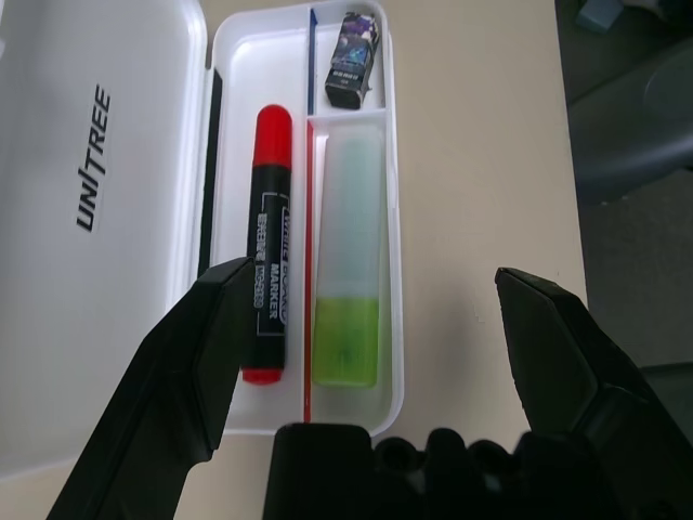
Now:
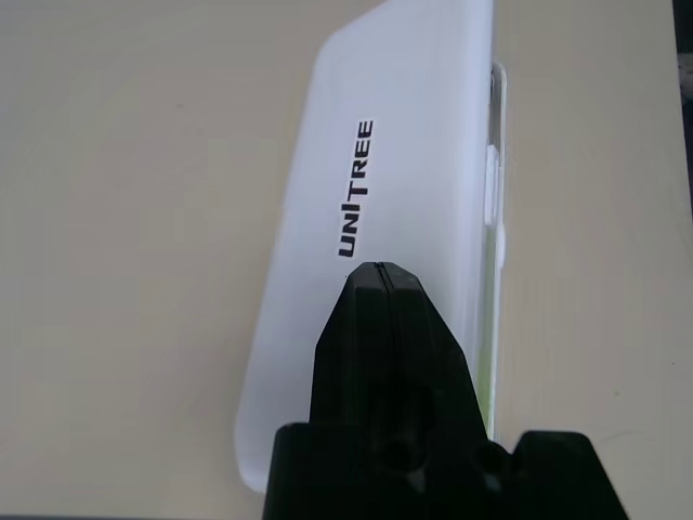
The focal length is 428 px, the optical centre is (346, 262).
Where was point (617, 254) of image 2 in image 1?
[501, 188]
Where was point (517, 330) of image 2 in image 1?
[417, 271]
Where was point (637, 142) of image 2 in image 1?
[514, 79]
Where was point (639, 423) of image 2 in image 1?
hidden
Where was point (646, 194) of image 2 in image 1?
[524, 128]
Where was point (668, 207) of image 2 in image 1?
[543, 138]
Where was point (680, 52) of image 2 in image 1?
out of view
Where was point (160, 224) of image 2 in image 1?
hidden
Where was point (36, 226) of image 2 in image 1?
out of view
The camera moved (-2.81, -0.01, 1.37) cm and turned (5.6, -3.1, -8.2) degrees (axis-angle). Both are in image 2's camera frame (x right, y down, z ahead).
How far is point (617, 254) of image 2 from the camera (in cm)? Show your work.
Match in image 1: (501, 188)
Lens distortion: small
Without the rotation = (501, 188) rotated by (-5.6, 3.1, 8.2) degrees = (532, 254)
Parallax in x = 532 − 617 = -85 px
Pixels from centre = 532 − 346 = 186 px
Depth = (focal length × move right − pixels from centre × move ahead) ÷ parallax = (428 × (-2.81) − 186 × 1.37) ÷ (-85) = (-1202.68 − 254.82) ÷ (-85) = -1457.5 ÷ (-85) = 17.1 cm
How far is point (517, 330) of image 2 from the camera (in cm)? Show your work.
Match in image 1: (417, 271)
Lens distortion: small
Without the rotation = (417, 271) rotated by (-5.6, 3.1, 8.2) degrees = (437, 325)
Parallax in x = 437 − 517 = -80 px
Pixels from centre = 437 − 346 = 91 px
Depth = (focal length × move right − pixels from centre × move ahead) ÷ parallax = (428 × (-2.81) − 91 × 1.37) ÷ (-80) = (-1202.68 − 124.67) ÷ (-80) = -1327.35 ÷ (-80) = 16.6 cm
